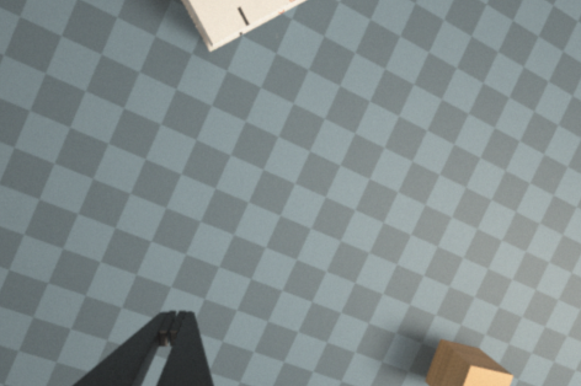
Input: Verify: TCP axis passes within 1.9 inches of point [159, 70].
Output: no
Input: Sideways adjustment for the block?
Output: right 6.0 inches
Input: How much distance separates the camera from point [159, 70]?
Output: 9.2 inches
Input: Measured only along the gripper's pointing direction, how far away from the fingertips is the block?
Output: 4.4 inches
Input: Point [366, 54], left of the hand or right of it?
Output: right
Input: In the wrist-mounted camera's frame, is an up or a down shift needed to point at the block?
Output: down
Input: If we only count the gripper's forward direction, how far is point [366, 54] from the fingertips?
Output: 4.9 inches
